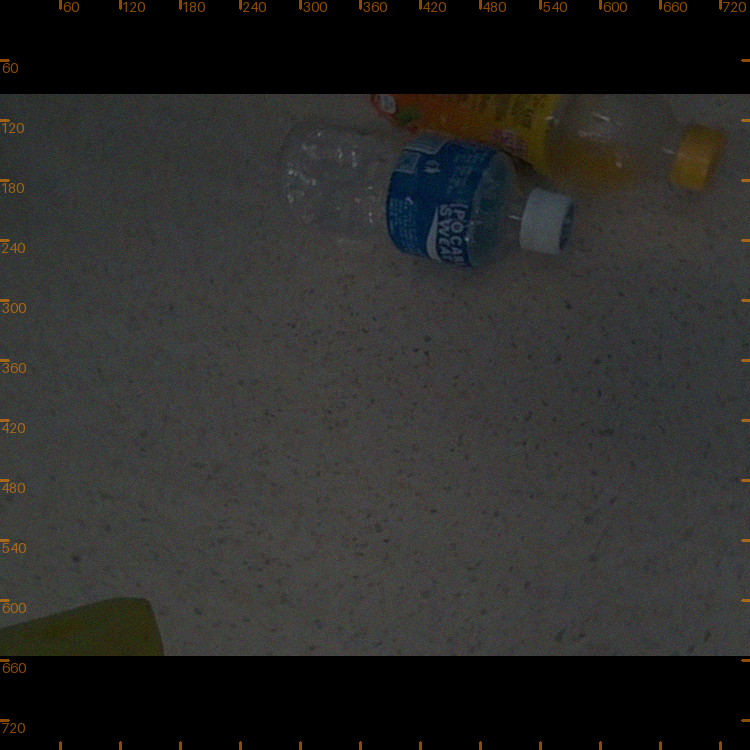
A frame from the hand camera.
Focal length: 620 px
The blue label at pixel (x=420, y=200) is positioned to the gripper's left.
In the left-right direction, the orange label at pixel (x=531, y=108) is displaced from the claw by 1.5 inches to the right.
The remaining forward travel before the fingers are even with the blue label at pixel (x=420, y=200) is 9.9 inches.
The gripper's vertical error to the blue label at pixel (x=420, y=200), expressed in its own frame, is 1.0 inches up.
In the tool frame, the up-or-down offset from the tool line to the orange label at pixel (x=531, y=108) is 2.6 inches up.
